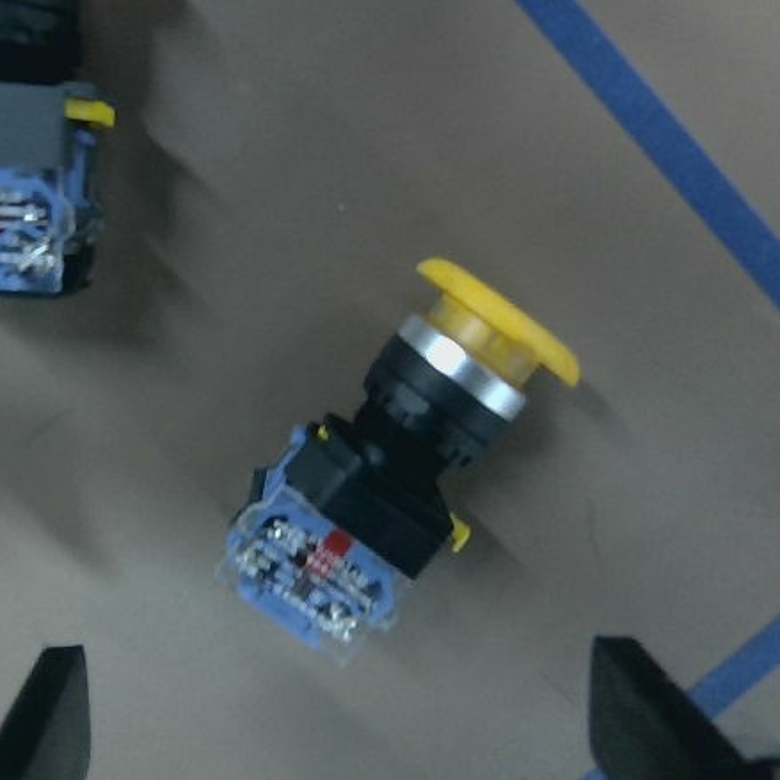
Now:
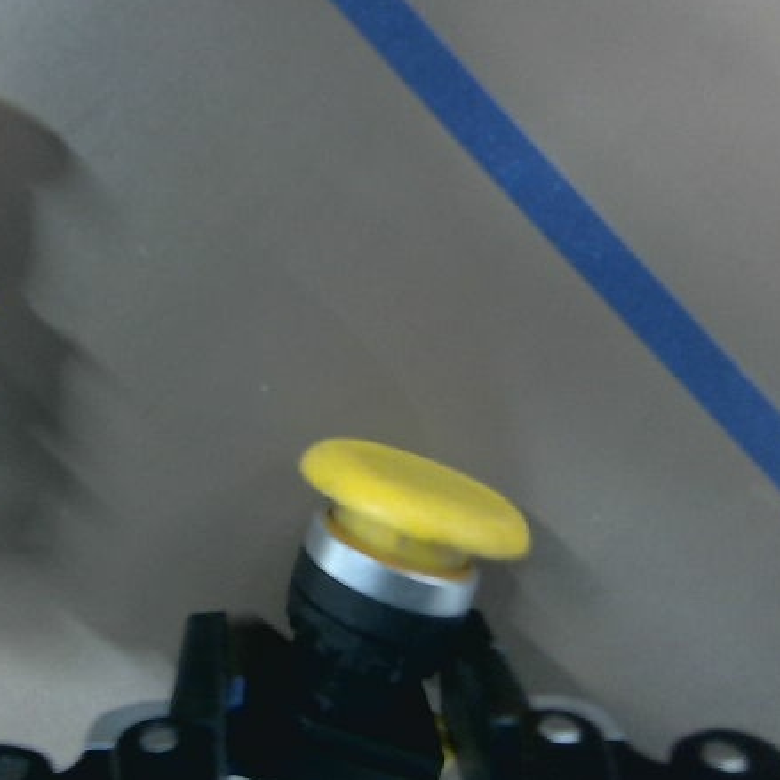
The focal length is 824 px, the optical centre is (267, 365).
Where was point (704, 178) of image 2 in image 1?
[717, 41]
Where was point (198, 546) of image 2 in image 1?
[280, 341]
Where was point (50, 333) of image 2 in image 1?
[164, 155]
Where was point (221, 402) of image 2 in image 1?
[304, 219]
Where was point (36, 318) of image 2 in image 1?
[152, 143]
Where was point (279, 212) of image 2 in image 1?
[359, 58]
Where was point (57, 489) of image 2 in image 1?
[165, 288]
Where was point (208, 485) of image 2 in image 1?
[291, 290]
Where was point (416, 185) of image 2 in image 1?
[475, 39]
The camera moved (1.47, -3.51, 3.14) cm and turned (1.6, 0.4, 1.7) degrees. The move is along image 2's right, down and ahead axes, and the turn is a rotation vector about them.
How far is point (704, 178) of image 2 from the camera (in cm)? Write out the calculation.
Same point in image 1: (717, 41)
Lens distortion: small
Corrected for the turn = (717, 41) rotated by (-1.6, -0.4, -1.7) degrees = (696, 56)
Parallax in y = 56 − 178 = -122 px
Pixels from centre = 56 − 365 = -309 px
Depth = (focal length × move down − pixels from centre × move ahead) / parallax = (824 × (-3.51) − (-309) × 3.14) / (-122) = (-2892.24 − (-970.26)) / (-122) = -1921.98 / (-122) = 15.8 cm
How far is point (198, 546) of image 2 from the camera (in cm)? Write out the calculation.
Same point in image 1: (280, 341)
Lens distortion: small
Corrected for the turn = (280, 341) rotated by (-1.6, -0.4, -1.7) degrees = (274, 364)
Parallax in y = 364 − 546 = -182 px
Pixels from centre = 364 − 365 = -1 px
Depth = (focal length × move down − pixels from centre × move ahead) / parallax = (824 × (-3.51) − (-1) × 3.14) / (-182) = (-2892.24 − (-3.14)) / (-182) = -2889.1 / (-182) = 15.9 cm
